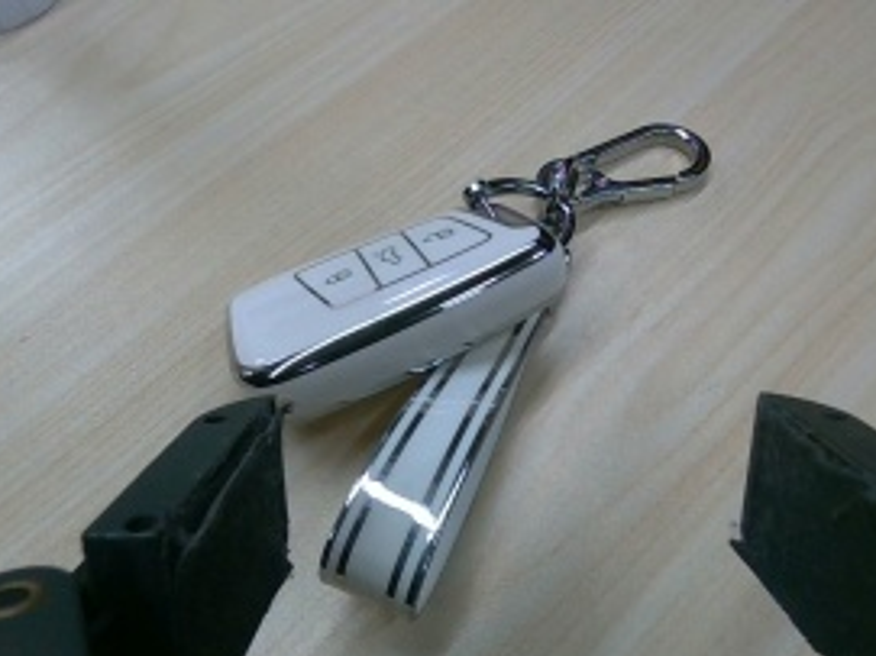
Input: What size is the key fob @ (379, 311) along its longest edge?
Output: 6.4 centimeters
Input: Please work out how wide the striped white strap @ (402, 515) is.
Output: 1.7 centimeters
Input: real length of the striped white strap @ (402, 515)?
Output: 4.9 centimeters
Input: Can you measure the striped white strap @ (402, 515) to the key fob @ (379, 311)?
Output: 3.7 centimeters
